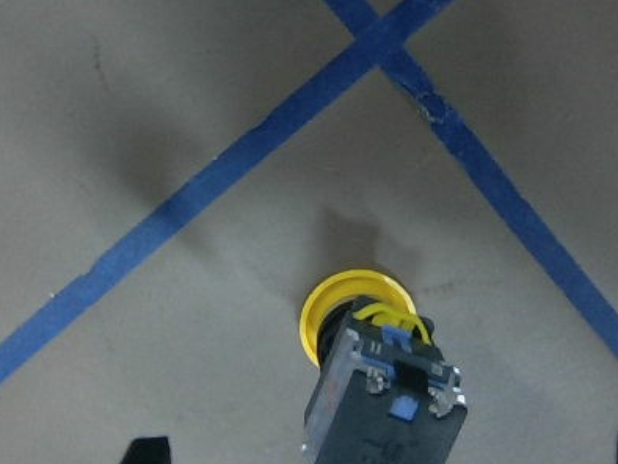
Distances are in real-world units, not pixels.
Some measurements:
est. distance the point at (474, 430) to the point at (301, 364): 66 mm.
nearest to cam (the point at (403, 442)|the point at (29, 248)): The point at (403, 442).
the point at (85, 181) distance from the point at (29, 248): 29 mm.
